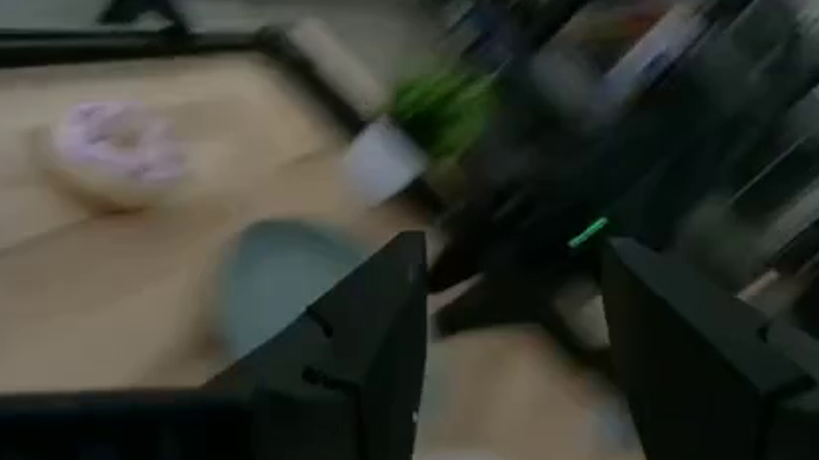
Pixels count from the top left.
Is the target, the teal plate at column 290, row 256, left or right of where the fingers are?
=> left
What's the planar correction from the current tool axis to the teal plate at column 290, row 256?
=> left 5.9 in, then down 7.6 in
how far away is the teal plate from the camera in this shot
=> 20.0 in
